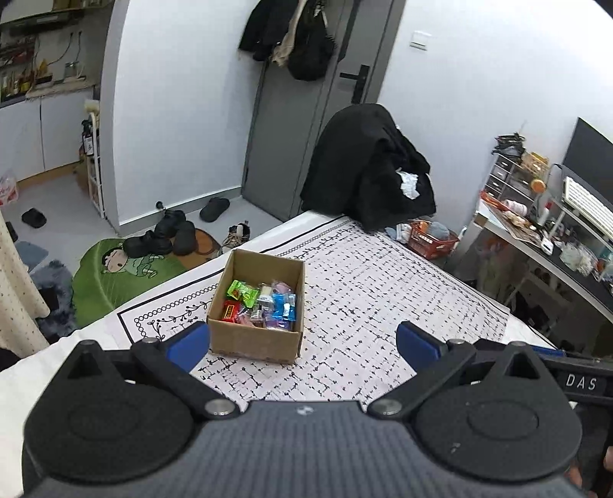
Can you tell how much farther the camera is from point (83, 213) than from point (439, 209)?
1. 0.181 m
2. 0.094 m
1. 0.181 m
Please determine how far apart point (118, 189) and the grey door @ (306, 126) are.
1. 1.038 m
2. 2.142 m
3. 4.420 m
1. 1.038 m
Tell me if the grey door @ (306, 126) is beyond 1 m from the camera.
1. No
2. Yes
2. Yes
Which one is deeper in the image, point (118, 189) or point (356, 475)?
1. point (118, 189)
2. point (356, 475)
1. point (118, 189)
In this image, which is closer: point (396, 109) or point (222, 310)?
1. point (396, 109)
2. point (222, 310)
2. point (222, 310)
